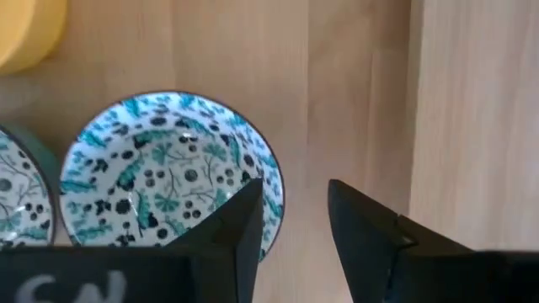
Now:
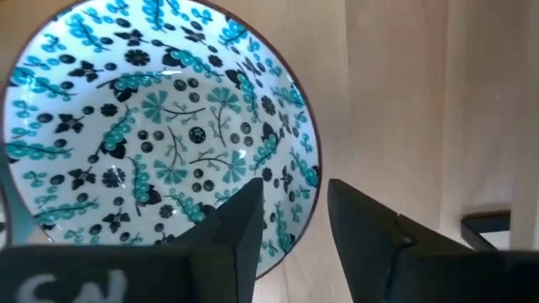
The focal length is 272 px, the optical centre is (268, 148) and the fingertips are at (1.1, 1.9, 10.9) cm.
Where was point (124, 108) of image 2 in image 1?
[138, 154]
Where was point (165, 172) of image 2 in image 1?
[162, 203]
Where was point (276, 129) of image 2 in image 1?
[252, 176]
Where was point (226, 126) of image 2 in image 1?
[214, 170]
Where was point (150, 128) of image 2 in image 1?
[155, 168]
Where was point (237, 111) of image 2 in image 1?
[223, 160]
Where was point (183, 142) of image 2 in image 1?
[179, 180]
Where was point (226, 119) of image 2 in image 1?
[214, 165]
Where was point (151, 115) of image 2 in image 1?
[157, 159]
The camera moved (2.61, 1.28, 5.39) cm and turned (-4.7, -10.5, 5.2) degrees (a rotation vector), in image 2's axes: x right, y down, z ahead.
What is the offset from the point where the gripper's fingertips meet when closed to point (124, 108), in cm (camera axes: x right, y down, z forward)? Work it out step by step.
Same point in image 1: (138, 154)
Lens distortion: small
Corrected for the turn = (138, 154) rotated by (4.7, 10.5, -5.2) degrees = (195, 141)
Disparity in x = 195 − 124 = 71 px
Pixels from centre = 195 − 268 = -73 px
Depth = (focal length × move right − pixels from centre × move ahead) / disparity = (272 × 2.61 − (-73) × 5.39) / 71 = (709.92 − (-393.47)) / 71 = 1103.39 / 71 = 15.5 cm
Right of the camera = (x − centre x) × depth / focal length = (124 − 268) × 15.5 / 272 = -8.2 cm
Down from the camera = (y − centre y) × depth / focal length = (108 − 148) × 15.5 / 272 = -2.3 cm
From the fingertips = (right, down, depth) − fingertips = (-8.2, -2.3, 15.5) − (1.1, 1.9, 10.9) = (-9.3, -4.2, 4.6) cm
Between the fingers? no
